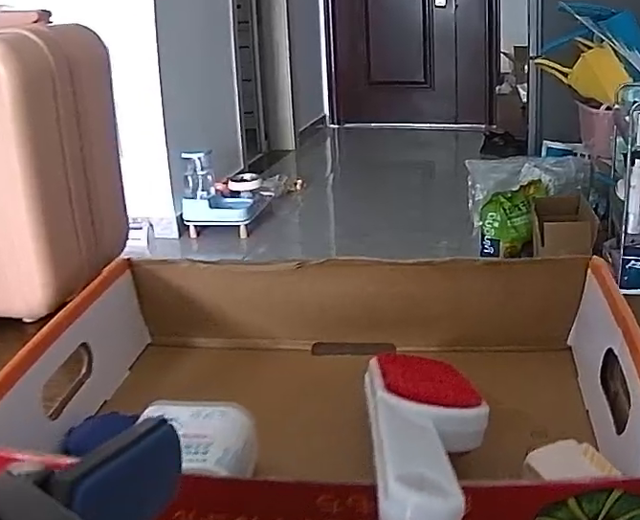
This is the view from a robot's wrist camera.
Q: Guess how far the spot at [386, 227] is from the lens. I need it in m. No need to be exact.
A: Roughly 3.0 metres from the viewpoint.
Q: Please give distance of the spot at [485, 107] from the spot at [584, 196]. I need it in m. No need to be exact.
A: Straight line: 2.5 metres.
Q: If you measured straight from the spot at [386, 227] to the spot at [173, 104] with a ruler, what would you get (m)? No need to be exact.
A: Approximately 1.1 metres.
